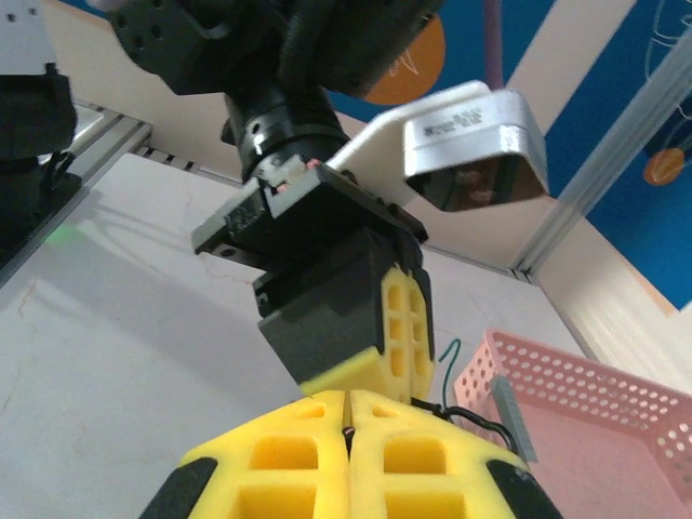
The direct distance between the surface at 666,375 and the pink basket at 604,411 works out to 138 millimetres.
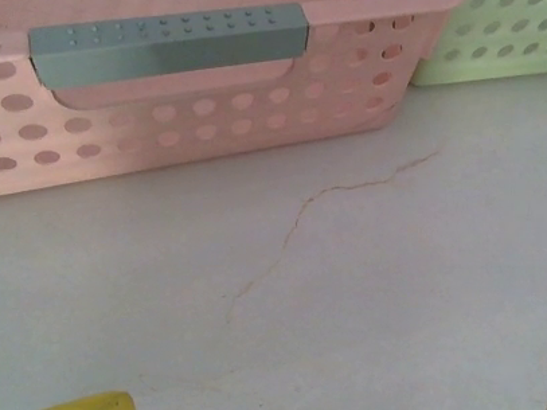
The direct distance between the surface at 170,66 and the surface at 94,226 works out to 83 millimetres.
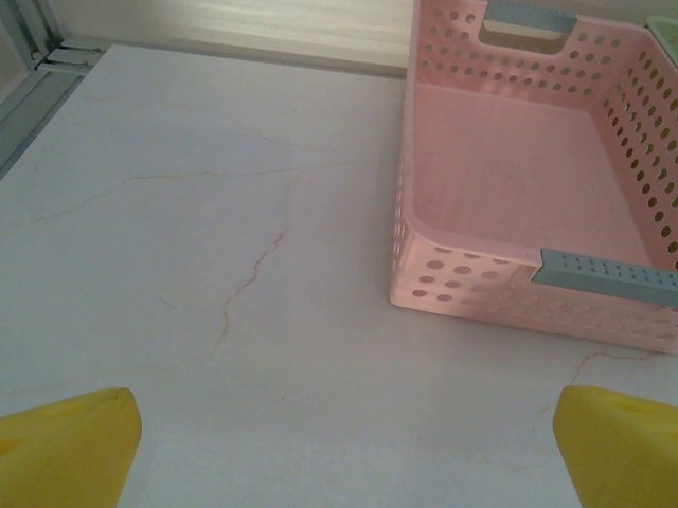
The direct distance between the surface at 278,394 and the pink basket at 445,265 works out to 111 millimetres.
